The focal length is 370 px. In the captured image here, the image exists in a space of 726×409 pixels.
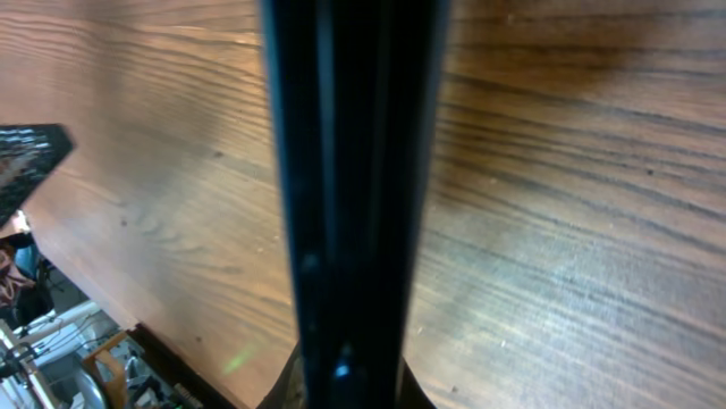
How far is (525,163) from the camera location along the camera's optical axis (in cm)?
13.2

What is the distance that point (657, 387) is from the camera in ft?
0.44

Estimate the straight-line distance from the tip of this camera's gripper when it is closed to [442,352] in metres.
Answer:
0.11

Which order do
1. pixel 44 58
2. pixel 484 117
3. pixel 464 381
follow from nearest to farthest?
pixel 484 117 < pixel 464 381 < pixel 44 58

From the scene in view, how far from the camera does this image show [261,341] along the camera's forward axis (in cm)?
29.8

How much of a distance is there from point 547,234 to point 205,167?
0.705 ft

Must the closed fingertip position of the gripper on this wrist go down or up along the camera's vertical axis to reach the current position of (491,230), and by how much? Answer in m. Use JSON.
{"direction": "up", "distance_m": 0.024}

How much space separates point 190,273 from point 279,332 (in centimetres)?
11.6

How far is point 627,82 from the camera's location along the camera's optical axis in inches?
4.23

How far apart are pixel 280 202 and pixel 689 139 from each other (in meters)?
0.18

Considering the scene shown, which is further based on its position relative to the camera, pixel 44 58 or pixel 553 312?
pixel 44 58

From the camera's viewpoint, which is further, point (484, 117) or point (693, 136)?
point (484, 117)

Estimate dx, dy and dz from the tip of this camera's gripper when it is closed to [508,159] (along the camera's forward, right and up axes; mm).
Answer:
(40, 55, 51)

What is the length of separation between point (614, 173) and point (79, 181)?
505 mm

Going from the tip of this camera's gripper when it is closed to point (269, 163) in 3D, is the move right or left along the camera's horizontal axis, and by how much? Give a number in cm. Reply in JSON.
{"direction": "left", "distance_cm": 5.2}

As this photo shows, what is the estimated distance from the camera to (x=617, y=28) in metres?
0.10

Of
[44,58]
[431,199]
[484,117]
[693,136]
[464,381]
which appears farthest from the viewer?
[44,58]

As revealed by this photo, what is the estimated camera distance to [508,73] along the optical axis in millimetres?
125

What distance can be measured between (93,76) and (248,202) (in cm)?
19.5

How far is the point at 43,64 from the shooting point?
35.7cm

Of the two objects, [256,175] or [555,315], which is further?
[256,175]

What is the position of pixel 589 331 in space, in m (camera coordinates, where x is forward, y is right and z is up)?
(0.140, 0.088, -0.049)

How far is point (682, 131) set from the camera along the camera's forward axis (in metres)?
0.10

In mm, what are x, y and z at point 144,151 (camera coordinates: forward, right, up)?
(299, -176, 41)

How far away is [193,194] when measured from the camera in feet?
0.91

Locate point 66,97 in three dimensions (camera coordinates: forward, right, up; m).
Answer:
(0.355, -0.286, 0.102)

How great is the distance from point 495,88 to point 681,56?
50 mm
